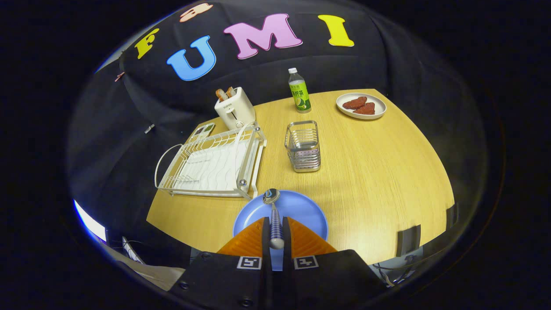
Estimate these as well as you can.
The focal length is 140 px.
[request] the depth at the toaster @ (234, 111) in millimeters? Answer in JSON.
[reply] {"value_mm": 518}
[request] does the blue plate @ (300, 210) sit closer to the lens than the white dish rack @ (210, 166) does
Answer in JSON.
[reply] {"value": true}
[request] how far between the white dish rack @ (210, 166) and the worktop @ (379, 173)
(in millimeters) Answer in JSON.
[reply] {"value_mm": 524}
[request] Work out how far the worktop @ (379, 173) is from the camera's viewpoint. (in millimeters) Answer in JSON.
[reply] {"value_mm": 262}
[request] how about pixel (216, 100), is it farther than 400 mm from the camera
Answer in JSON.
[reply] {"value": true}
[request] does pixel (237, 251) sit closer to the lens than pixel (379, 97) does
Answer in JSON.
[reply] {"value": true}
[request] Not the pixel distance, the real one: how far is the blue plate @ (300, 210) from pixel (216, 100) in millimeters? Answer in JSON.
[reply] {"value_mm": 846}
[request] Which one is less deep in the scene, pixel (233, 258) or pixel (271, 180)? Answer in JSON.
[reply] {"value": "pixel (233, 258)"}
